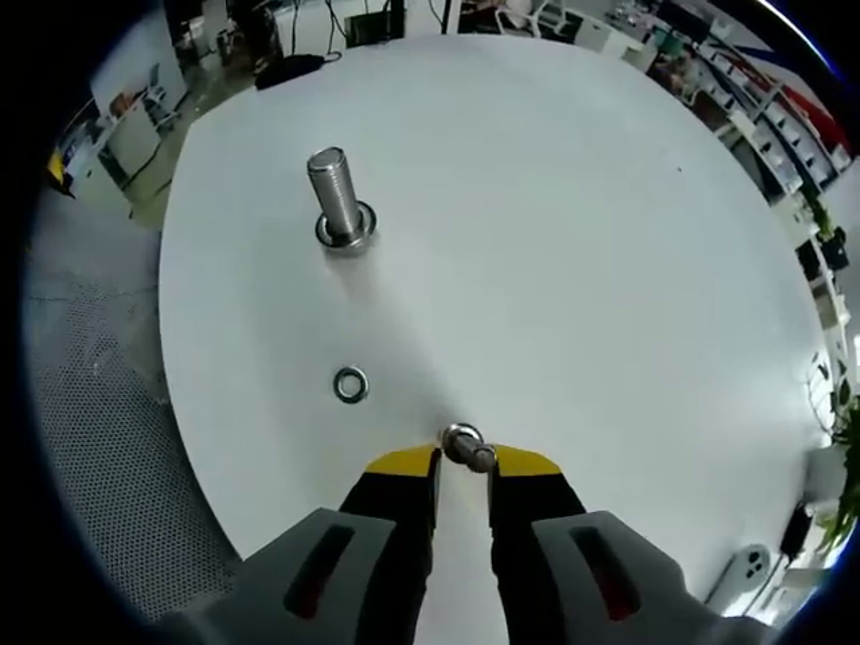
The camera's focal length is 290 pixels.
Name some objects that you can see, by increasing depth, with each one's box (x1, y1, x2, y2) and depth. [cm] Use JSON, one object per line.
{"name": "large silver bolt", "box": [306, 148, 376, 250], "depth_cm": 13.8}
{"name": "metal ring washer", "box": [333, 366, 370, 404], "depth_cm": 14.0}
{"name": "metal ring washer", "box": [314, 200, 378, 251], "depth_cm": 15.1}

